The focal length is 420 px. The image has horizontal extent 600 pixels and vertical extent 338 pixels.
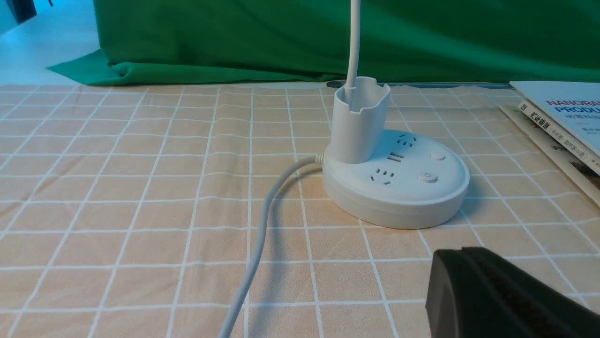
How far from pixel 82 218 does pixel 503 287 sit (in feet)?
1.163

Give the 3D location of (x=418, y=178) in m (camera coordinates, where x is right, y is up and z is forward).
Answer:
(0.103, -0.003, 0.375)

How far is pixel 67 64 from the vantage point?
64.1cm

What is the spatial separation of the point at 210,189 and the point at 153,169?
2.79 inches

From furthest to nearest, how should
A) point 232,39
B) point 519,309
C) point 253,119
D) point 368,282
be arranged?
point 232,39, point 253,119, point 368,282, point 519,309

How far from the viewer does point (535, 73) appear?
2.122ft

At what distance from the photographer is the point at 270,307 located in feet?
0.962

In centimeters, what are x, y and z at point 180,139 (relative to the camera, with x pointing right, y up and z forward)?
(-13.7, 4.0, 48.0)

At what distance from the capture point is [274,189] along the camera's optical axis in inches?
15.76

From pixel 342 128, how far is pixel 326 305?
6.09 inches

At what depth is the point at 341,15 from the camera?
604 millimetres

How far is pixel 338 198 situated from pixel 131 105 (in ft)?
1.047

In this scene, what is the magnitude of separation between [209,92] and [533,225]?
42.9 centimetres

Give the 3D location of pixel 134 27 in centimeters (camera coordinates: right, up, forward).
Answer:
(-23.6, 20.6, 59.9)

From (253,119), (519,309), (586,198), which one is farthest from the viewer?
(253,119)

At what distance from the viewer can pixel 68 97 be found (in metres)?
0.559

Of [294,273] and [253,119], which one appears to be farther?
[253,119]

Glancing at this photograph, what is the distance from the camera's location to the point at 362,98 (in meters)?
0.415

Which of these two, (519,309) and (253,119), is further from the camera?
(253,119)

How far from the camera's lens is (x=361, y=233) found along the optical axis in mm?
359

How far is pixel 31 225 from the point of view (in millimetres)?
353

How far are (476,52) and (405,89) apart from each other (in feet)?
0.412
